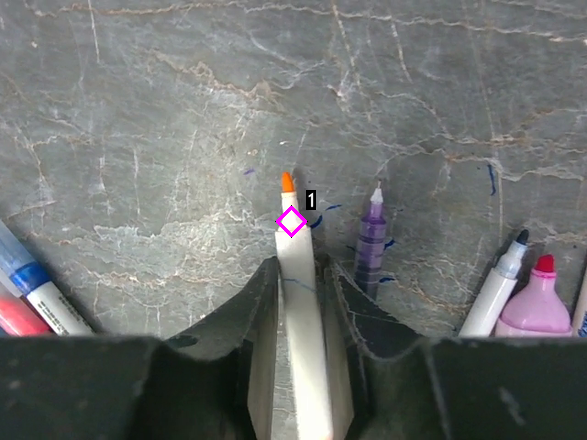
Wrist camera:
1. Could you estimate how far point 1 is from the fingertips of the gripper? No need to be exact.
around 2 cm
